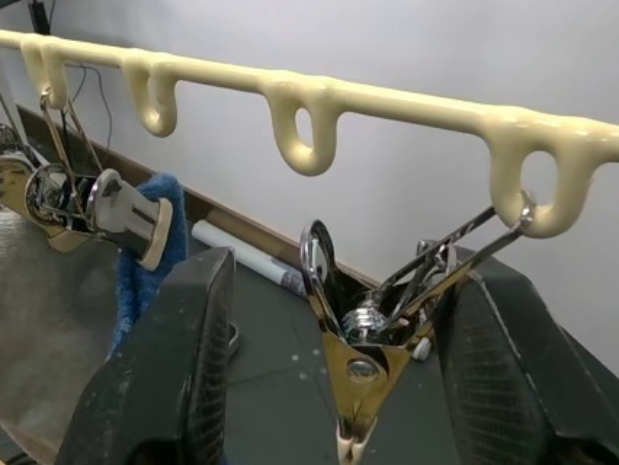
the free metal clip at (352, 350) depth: 9.7 centimeters
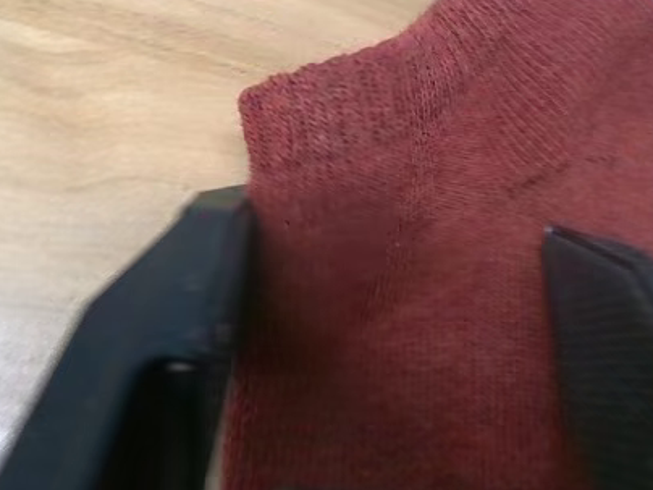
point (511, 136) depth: 10.6 centimeters
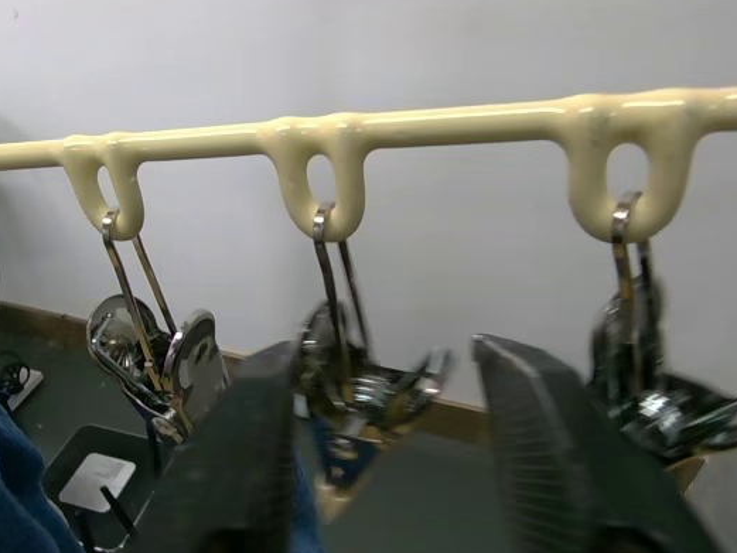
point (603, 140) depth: 11.4 centimeters
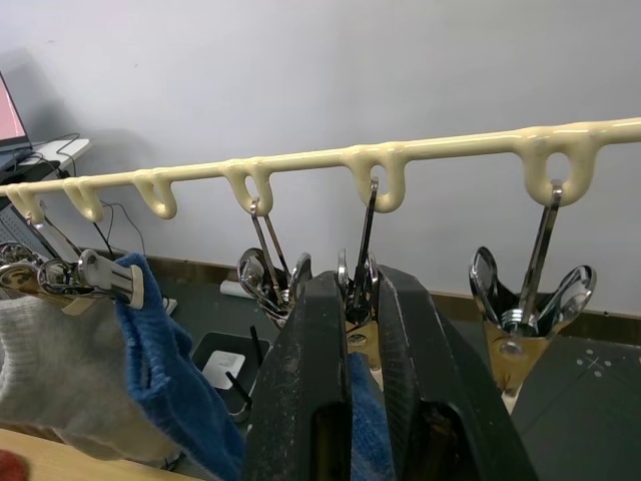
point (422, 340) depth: 7.0 centimeters
